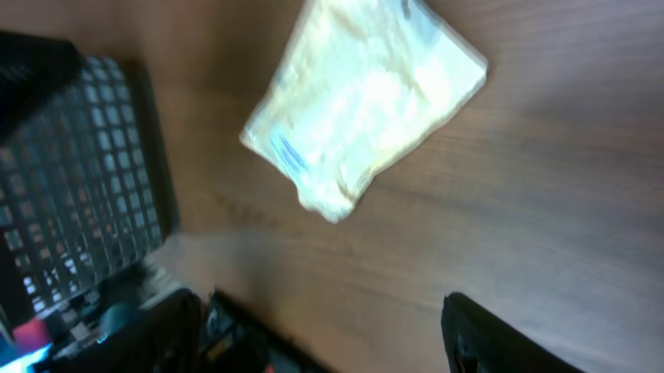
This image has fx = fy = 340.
Hey, which is nearer the camera, the surface at 432,285 or the surface at 624,197?
The surface at 624,197

What's the range from the camera to the surface at 319,314? Give it in centimetres.
Approx. 43.3 cm

Give an estimate of the distance between the surface at 229,252 and the surface at 624,197. Give it in centimetres.
Approx. 49.5 cm

depth from camera for the surface at 229,252
Give it in centimetres.
Approx. 54.6 cm

Is the surface at 475,54 more in the foreground than the surface at 264,66? (yes/no)
Yes

